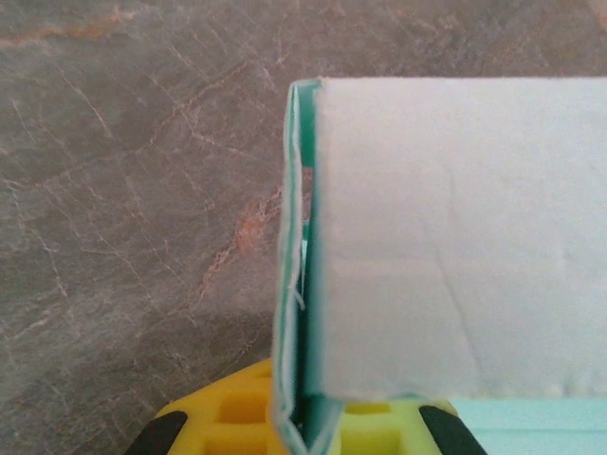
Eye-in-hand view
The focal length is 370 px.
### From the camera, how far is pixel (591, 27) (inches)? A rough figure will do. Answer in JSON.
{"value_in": 17}

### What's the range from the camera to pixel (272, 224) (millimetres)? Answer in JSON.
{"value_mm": 149}

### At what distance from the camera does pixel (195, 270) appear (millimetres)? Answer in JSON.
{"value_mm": 129}

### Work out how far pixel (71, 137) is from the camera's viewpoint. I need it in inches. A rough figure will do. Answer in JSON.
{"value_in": 5}

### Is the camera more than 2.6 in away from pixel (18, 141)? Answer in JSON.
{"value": true}

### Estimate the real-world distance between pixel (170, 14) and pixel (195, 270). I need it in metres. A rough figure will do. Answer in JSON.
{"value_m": 0.12}

